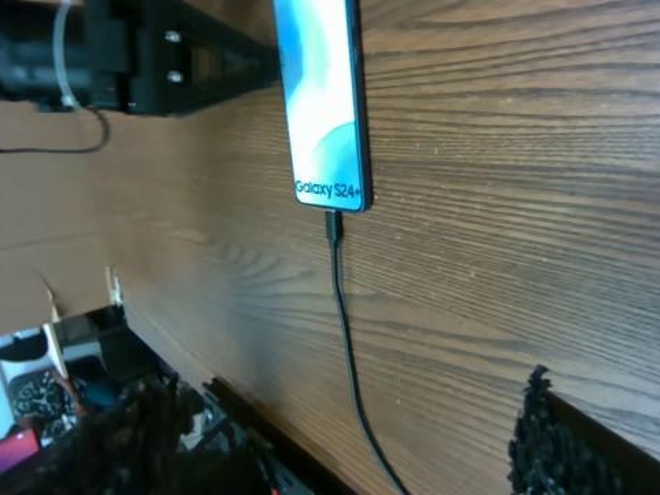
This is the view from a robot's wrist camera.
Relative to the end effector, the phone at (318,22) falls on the left.
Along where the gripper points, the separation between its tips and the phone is 23.5 cm.
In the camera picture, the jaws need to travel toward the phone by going up.
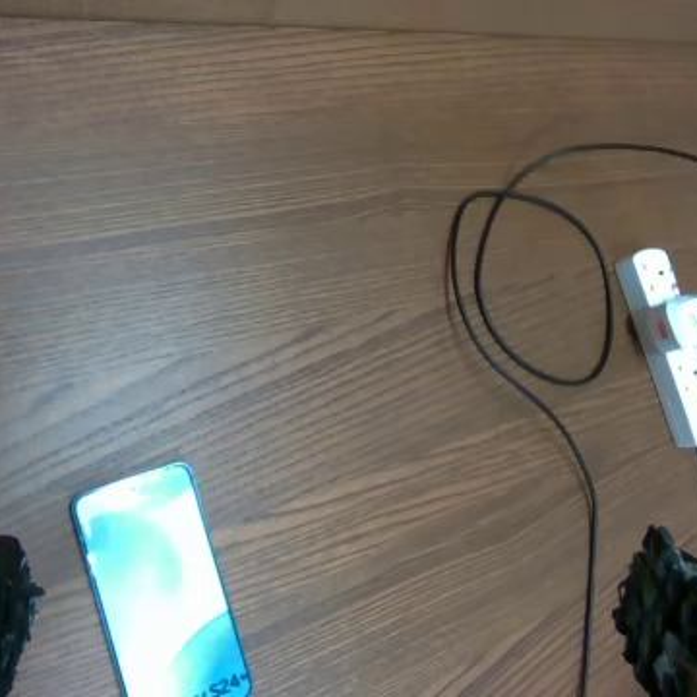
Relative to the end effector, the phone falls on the left.
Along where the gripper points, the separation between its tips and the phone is 20.7 cm.
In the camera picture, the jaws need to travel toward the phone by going down.
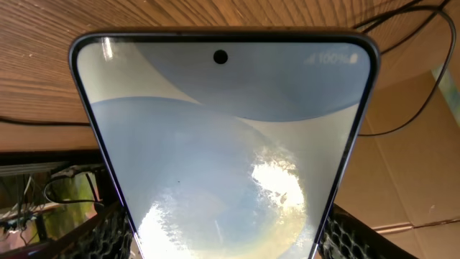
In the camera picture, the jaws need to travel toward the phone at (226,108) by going up.
